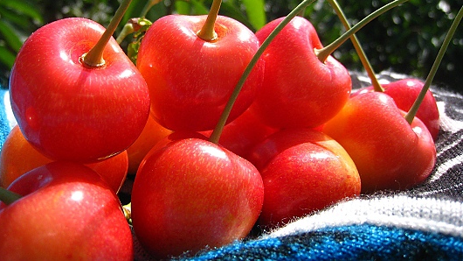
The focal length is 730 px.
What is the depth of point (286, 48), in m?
0.146
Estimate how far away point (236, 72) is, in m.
0.134
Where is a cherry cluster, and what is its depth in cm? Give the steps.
Location: (185, 144)
Opposite edges: (0, 158), (437, 113)
Size in the image = sqrt((437 - 0)^2 + (158 - 113)^2) = 439 px
Actual size: about 7.9 cm
Distance from the camera = focal length * actual size / size in the image = 730 * 7.9 / 439 = 13.1 cm
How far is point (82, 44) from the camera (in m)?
0.131
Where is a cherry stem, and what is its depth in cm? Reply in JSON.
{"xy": [257, 57], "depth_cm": 13.1}
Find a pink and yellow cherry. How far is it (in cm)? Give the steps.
Location: (76, 94)
Opposite edges: (29, 38), (123, 150)
Size in the image = sqrt((123 - 29)^2 + (150 - 38)^2) = 146 px
Actual size: about 2.4 cm
Distance from the camera = focal length * actual size / size in the image = 730 * 2.4 / 146 = 12.0 cm
